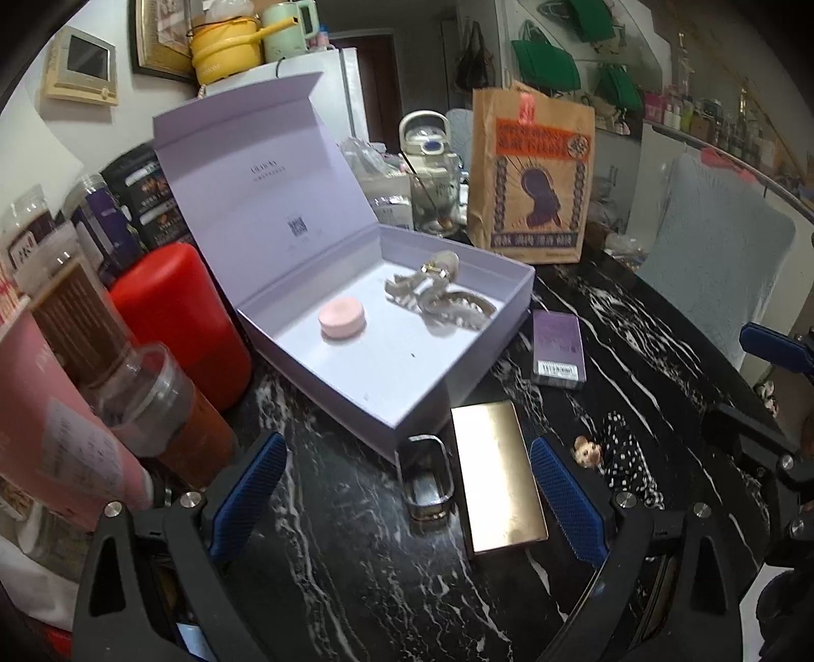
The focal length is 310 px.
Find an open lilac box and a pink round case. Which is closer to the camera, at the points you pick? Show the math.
Open lilac box: at (461, 380), depth: about 23.7 cm
Pink round case: at (342, 319), depth: about 31.6 cm
Compare the depths: 23.7 < 31.6
Closer to the camera: open lilac box
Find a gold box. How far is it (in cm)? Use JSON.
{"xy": [496, 479], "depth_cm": 17.1}
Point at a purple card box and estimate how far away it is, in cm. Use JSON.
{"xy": [557, 349], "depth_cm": 26.8}
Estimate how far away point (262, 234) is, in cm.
30.5
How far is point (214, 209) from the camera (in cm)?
26.7
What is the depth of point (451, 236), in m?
0.485
